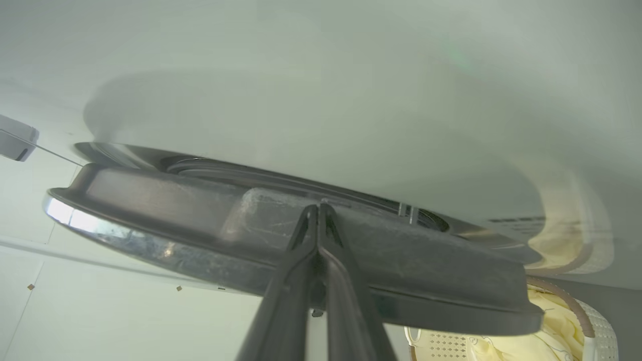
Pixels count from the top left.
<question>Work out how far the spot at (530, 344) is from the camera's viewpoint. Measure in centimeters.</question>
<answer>~33.4 centimeters</answer>
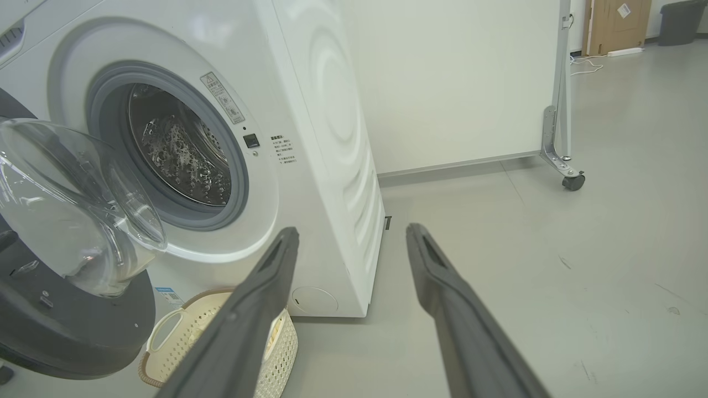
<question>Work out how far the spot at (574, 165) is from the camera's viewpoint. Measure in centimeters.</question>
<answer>~97.5 centimeters</answer>
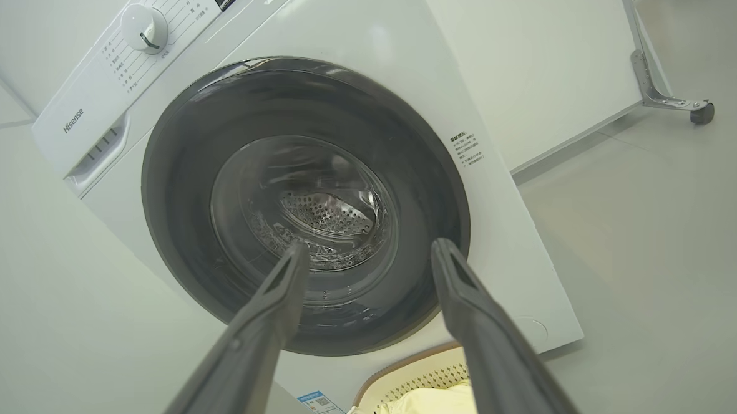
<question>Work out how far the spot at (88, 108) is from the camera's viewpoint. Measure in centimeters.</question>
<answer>~41.6 centimeters</answer>
